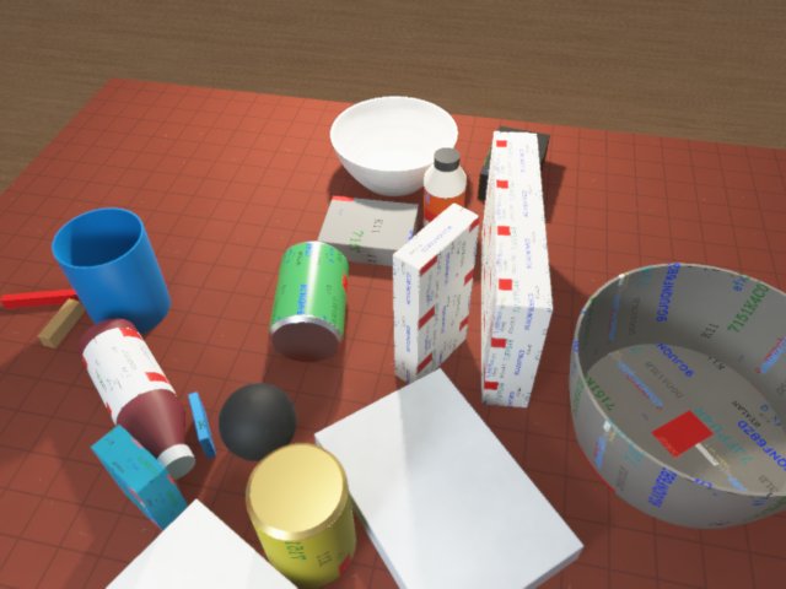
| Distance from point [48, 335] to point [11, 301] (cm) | 8.3 |
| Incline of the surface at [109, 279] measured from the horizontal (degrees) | 90 |
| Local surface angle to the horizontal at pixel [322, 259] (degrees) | 22 |
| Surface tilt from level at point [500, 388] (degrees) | 90 |
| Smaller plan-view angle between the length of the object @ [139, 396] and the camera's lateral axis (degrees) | 54 |
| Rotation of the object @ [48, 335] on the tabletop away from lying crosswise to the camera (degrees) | 73 |
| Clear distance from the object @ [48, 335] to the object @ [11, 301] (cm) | 0.9 |
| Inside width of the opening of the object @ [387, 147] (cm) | 15.6 |
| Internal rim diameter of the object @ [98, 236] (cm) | 8.3 |
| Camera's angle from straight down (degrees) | 42 |
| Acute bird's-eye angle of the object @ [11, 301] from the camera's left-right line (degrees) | 6 |
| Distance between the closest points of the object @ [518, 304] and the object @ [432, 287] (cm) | 1.6 |
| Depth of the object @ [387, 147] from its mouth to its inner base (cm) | 6.4 |
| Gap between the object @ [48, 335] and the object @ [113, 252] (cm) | 1.0 |
